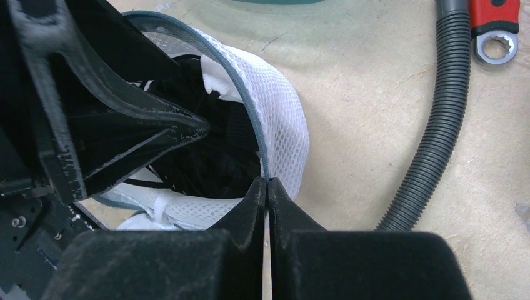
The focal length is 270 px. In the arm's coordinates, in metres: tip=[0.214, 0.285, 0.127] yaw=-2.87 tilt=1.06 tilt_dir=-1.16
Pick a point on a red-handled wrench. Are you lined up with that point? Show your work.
Red-handled wrench: pixel (484, 28)
Spot straight below the gripper: (298, 187)
Gap right in the picture ≈ 0.164 m
Gap up in the picture ≈ 0.132 m
Picture right, in the arm's axes = (cos(yaw), sin(yaw)) = (cos(-2.87), sin(-2.87)) = (-0.963, -0.268)
Picture up, in the arm's axes = (-sin(yaw), cos(yaw)) = (0.268, -0.963)
Move = gap right * picture right + gap up * picture up = 0.164 * (-0.963, -0.268) + 0.132 * (0.268, -0.963) = (-0.123, -0.171) m
Target = tip + move = (0.214, 0.285) + (-0.123, -0.171) = (0.091, 0.114) m
Length of the move = sqrt((-0.123)^2 + (-0.171)^2) = 0.211 m
Lined up (within 0.02 m)? 0.211 >= 0.02, so no
